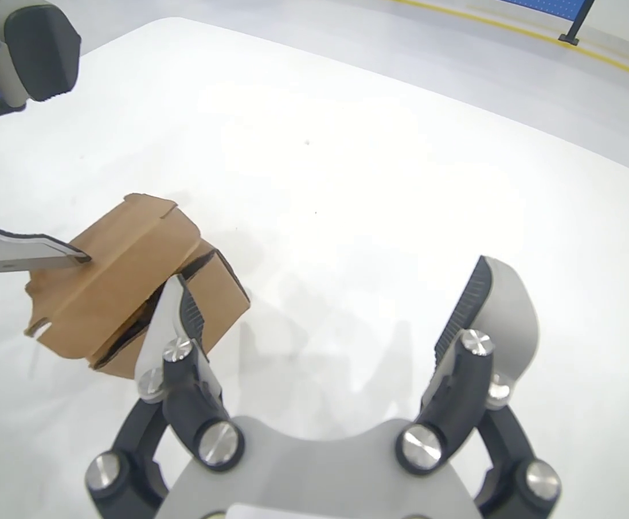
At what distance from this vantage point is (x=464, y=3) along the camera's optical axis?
219.4cm

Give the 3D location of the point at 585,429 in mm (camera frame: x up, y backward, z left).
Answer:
(-113, -168, -181)

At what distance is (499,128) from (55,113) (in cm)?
61.0

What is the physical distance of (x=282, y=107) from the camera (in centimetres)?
35.3

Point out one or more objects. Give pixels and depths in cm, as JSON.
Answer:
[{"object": "carton", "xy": [112, 279], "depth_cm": 11.9}]

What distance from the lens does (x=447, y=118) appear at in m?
0.331

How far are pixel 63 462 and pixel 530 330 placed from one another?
10.75 inches

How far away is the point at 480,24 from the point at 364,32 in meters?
0.938

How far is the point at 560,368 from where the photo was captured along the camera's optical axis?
188 mm

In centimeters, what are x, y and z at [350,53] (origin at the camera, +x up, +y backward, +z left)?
(141.4, -181.2, -25.5)

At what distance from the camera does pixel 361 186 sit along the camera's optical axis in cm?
28.0

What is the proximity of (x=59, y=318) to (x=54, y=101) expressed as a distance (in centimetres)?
48.9

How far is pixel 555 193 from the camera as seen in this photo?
26.8 centimetres

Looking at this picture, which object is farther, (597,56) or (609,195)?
(597,56)

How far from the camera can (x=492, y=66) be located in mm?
1678

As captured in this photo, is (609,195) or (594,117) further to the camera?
(594,117)

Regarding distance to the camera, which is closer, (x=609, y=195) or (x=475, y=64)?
(x=609, y=195)

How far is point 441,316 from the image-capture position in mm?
210
